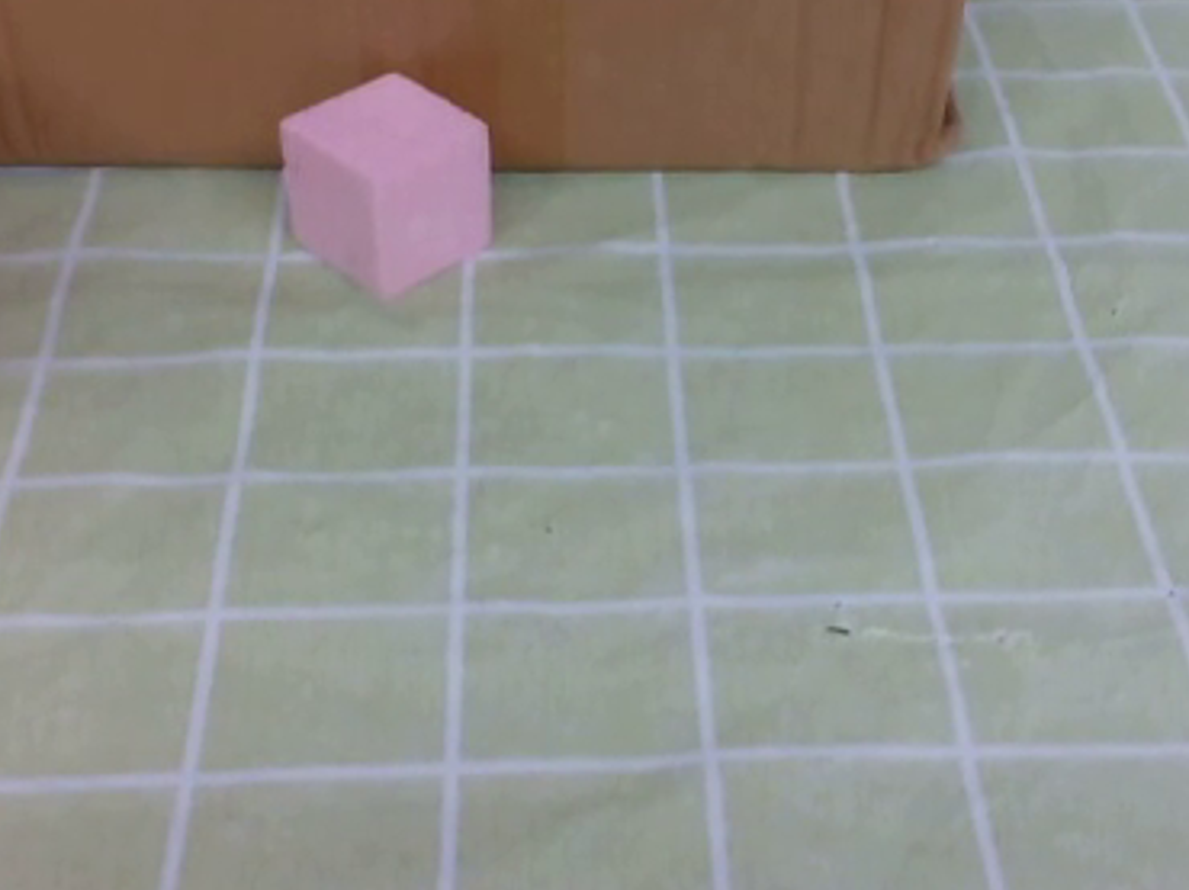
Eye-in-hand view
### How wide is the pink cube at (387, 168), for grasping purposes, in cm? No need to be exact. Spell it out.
five centimetres

